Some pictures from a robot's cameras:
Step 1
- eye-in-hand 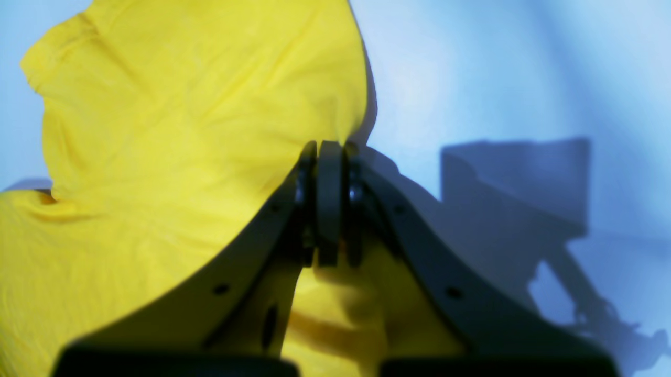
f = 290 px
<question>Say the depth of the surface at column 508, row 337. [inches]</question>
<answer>1.9 in.</answer>
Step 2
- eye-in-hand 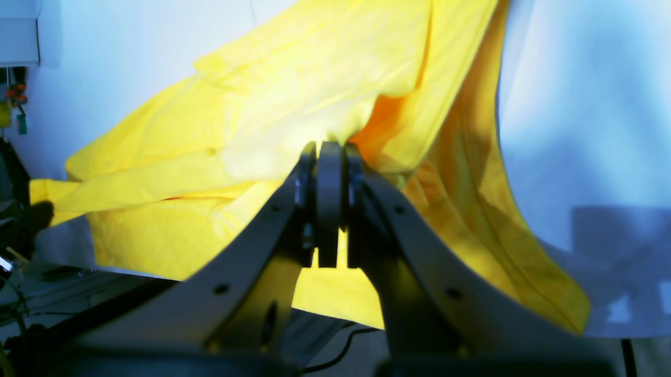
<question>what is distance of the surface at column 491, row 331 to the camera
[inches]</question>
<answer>2.0 in.</answer>
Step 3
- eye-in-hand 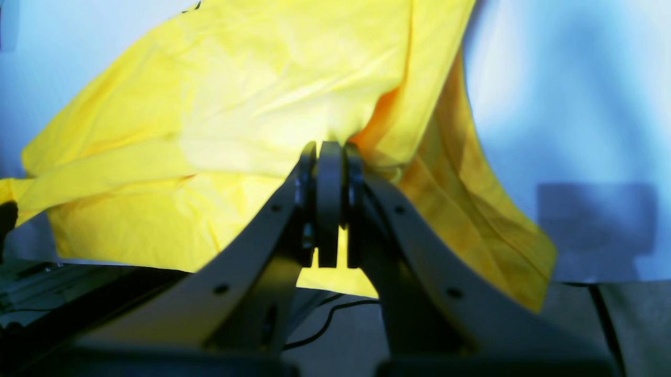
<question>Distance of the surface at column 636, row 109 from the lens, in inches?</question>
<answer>5.0 in.</answer>
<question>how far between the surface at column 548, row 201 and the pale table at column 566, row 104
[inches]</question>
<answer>1.9 in.</answer>
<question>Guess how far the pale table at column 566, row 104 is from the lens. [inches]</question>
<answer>5.4 in.</answer>
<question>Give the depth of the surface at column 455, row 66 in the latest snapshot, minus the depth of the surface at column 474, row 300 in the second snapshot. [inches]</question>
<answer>3.8 in.</answer>
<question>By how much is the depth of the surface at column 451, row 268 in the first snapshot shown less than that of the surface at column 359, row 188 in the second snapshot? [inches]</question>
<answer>1.2 in.</answer>
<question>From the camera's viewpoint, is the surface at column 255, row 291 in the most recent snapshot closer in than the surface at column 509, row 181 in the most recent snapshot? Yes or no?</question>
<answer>Yes.</answer>
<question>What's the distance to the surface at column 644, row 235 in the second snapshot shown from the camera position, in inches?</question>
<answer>5.5 in.</answer>
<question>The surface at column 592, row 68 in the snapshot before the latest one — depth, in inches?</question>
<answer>5.4 in.</answer>
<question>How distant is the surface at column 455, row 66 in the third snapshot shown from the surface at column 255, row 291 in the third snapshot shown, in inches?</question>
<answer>5.9 in.</answer>
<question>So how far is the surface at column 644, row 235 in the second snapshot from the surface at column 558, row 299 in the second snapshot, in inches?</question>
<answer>2.0 in.</answer>
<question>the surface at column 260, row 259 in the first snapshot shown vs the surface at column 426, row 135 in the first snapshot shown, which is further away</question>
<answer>The surface at column 426, row 135 in the first snapshot shown.</answer>
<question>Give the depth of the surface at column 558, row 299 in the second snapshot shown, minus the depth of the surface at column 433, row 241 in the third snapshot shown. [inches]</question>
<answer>3.3 in.</answer>
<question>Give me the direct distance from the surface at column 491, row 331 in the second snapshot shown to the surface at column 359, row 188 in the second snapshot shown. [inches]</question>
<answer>2.1 in.</answer>
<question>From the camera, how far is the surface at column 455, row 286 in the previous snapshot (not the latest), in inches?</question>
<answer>2.3 in.</answer>
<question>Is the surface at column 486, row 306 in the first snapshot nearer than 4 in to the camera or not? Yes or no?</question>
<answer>Yes.</answer>
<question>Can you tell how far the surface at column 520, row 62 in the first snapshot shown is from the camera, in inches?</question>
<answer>4.9 in.</answer>
